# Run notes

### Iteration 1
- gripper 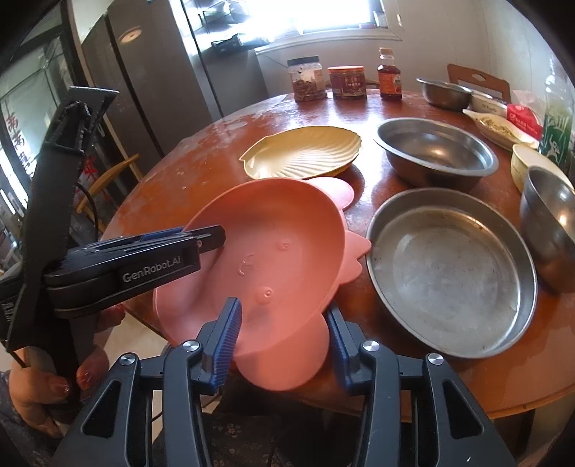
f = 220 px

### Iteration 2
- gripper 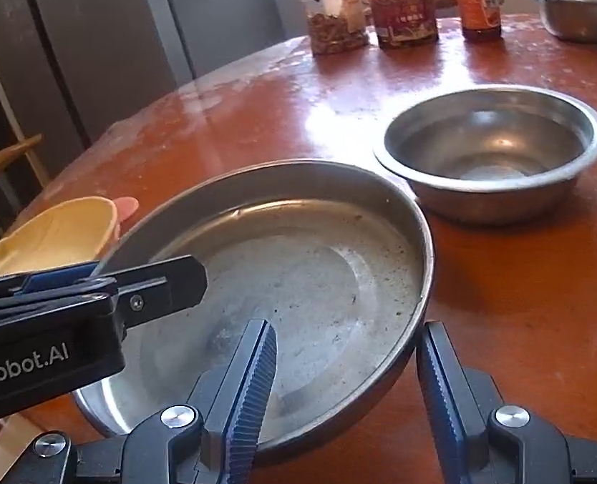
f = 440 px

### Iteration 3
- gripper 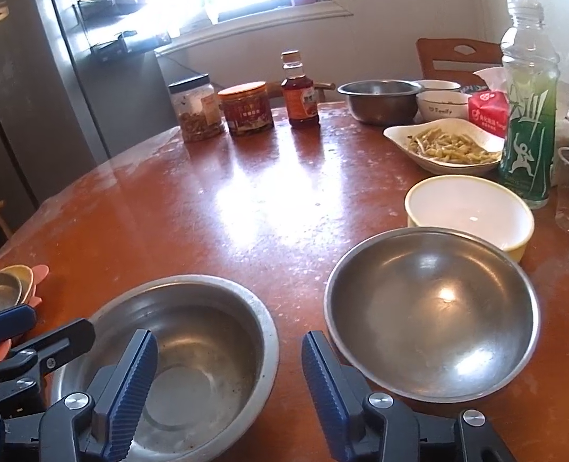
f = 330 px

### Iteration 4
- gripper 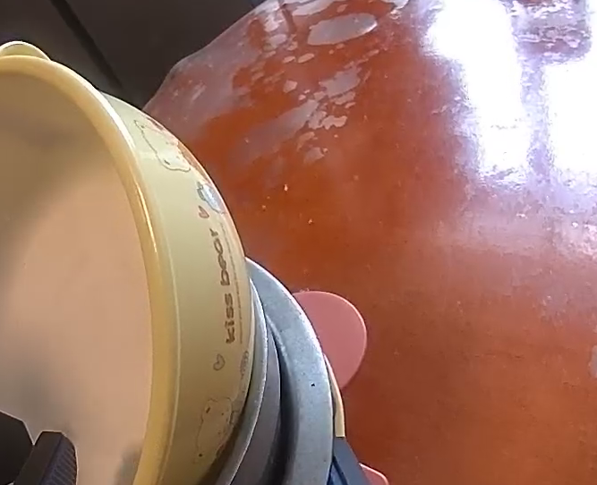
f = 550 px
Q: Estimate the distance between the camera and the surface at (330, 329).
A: 185 mm
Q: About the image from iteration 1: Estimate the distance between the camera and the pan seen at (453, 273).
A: 121 mm
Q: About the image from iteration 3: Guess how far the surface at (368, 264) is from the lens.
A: 189 mm
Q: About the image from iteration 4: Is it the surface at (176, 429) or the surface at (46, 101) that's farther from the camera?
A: the surface at (46, 101)
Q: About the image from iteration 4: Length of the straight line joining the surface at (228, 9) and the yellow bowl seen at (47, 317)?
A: 886 mm
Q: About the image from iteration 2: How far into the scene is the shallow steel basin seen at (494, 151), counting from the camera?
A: 284 mm
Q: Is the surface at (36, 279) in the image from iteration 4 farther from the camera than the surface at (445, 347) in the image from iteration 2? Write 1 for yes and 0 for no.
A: 1
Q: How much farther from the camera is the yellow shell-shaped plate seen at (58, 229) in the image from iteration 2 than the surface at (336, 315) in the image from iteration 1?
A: 231 mm
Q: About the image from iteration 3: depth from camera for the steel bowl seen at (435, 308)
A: 181 mm
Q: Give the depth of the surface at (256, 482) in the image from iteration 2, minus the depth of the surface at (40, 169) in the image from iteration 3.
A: -865 mm
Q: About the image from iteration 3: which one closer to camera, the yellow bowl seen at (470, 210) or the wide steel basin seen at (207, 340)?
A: the wide steel basin
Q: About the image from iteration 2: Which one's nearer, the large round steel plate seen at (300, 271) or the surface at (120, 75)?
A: the large round steel plate seen at (300, 271)
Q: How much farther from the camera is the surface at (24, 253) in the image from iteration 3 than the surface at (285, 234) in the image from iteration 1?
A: 229 mm
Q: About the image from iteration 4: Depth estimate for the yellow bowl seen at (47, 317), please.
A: 135 mm
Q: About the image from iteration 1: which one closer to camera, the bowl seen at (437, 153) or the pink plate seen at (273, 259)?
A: the pink plate
